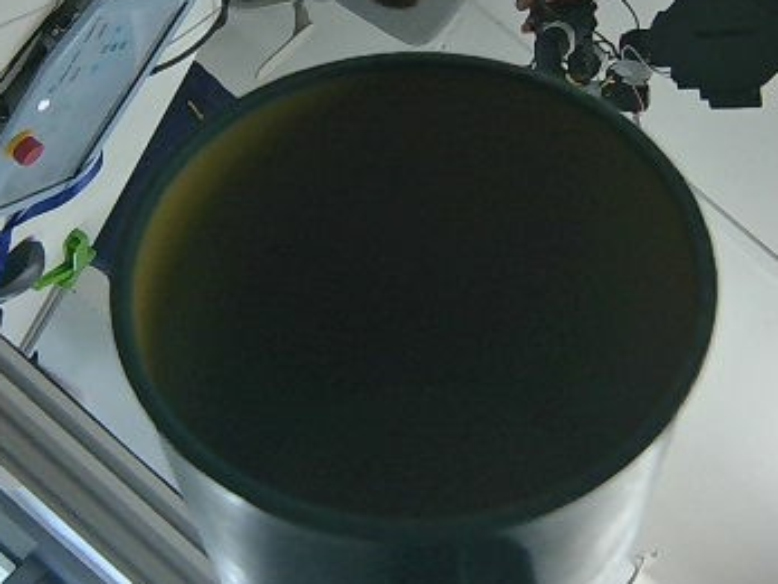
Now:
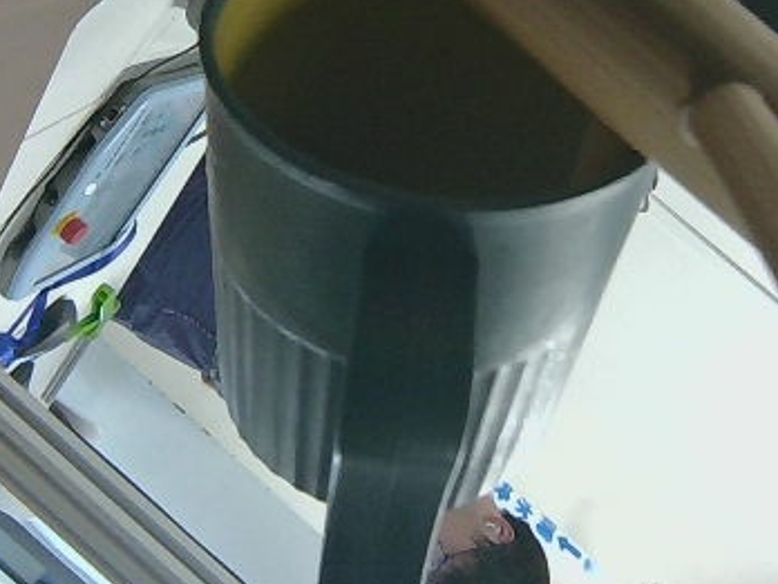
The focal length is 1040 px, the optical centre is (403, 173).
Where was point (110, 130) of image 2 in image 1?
[62, 39]
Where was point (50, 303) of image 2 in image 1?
[15, 243]
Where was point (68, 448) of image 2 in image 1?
out of view
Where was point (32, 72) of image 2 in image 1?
out of view
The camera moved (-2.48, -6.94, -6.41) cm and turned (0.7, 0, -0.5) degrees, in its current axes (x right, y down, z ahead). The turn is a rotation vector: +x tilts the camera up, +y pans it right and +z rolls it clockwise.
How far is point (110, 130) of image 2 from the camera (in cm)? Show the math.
In image 1: (62, 39)
Lens distortion: small
With the camera's turn undone = (62, 39) rotated by (-0.7, 0, 0.5) degrees = (64, 49)
Disparity in y = 49 - 130 = -81 px
Pixels from centre = 49 - 173 = -124 px
Depth = (focal length · move down - pixels from centre · move ahead) / disparity = (1040 · (-6.94) - (-124) · (-6.41)) / (-81) = (-7217.6 - 794.84) / (-81) = -8012.44 / (-81) = 98.9 cm
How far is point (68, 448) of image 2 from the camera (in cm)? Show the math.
In image 1: out of view, so can't triangulate
Depth by eye ≈ 69.9 cm
